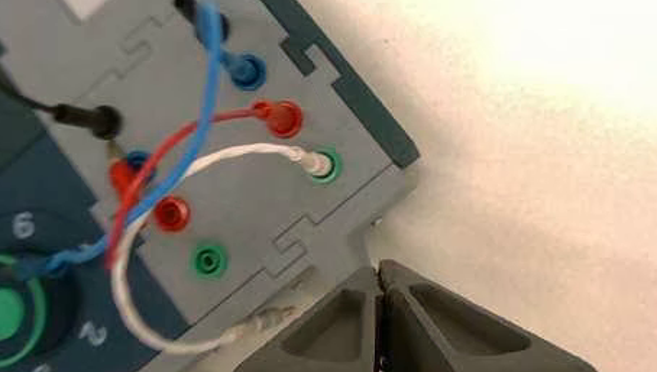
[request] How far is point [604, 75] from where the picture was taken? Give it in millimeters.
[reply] 288
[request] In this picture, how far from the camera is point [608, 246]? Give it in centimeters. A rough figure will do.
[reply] 29
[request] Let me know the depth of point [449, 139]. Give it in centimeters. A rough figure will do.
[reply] 30
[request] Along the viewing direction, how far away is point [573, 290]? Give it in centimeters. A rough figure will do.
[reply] 29
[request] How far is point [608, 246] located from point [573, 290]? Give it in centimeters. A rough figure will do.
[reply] 3
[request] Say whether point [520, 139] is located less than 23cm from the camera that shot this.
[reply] no
